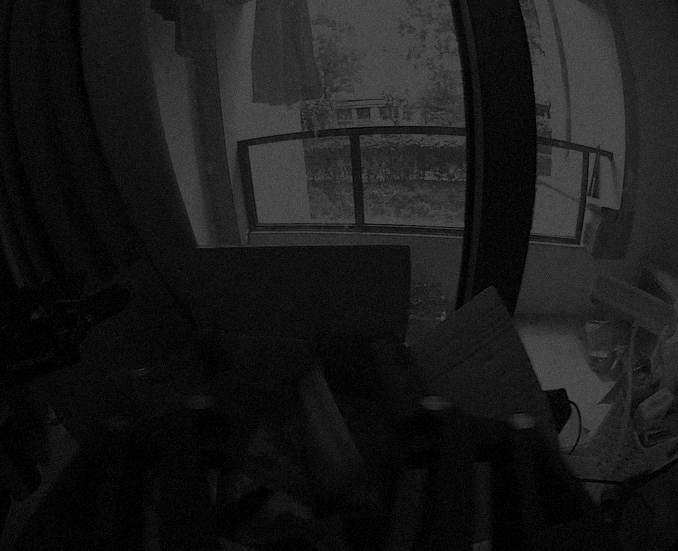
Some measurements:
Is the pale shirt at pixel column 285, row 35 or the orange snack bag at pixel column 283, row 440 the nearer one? the orange snack bag
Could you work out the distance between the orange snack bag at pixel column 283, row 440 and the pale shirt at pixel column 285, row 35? approx. 118.8 centimeters
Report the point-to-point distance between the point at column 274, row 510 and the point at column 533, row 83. approx. 47.3 centimeters
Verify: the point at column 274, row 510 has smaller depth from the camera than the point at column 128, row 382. yep
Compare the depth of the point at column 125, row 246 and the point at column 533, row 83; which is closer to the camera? the point at column 533, row 83
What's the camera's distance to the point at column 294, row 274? approx. 30.4 centimeters
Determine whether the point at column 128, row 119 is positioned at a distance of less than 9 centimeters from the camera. nope
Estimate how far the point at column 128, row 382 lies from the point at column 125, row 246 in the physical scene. approx. 15.3 centimeters
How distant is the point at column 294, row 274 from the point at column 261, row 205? approx. 178.8 centimeters
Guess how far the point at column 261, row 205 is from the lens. approx. 195.8 centimeters
